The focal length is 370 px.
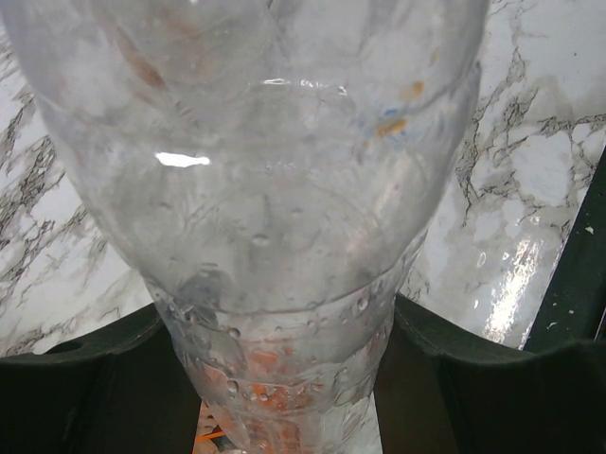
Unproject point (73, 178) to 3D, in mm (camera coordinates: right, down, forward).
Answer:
(-201, -46, 318)

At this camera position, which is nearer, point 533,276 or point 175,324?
point 175,324

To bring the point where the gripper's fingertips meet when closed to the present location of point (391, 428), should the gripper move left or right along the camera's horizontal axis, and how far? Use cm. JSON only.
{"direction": "right", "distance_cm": 3.0}

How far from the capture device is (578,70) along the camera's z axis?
0.901 ft

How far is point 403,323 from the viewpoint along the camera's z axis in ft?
0.304

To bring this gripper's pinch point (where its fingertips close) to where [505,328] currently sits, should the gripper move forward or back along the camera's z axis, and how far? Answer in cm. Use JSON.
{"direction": "forward", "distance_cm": 7.5}

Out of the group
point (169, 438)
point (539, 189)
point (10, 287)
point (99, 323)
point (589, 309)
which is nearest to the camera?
point (169, 438)

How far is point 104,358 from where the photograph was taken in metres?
0.066

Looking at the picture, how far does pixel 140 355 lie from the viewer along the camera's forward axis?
0.261 ft

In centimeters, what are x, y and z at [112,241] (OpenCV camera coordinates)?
(-15.1, 0.8, 28.7)

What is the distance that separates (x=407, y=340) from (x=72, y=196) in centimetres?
32.3

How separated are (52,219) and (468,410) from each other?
0.349 metres

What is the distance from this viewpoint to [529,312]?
22.5 centimetres

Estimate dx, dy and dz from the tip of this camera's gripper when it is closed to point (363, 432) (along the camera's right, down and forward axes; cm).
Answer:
(4.0, 10.0, 6.8)

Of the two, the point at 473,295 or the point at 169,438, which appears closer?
the point at 169,438

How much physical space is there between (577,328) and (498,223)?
7.7 cm

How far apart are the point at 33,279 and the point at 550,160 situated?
39.8 centimetres

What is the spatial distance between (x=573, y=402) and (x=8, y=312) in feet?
1.182

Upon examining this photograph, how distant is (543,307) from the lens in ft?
0.745

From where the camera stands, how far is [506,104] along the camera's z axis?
27.5 cm

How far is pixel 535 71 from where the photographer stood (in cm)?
28.0

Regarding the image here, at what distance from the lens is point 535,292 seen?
0.228m

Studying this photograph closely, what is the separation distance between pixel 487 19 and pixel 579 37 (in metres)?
0.070

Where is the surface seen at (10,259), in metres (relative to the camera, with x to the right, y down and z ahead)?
(-0.243, 0.023, 0.302)

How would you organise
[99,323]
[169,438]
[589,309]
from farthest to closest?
[99,323]
[589,309]
[169,438]

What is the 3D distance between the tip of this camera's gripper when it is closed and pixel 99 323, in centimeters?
19.4

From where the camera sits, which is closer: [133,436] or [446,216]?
[133,436]
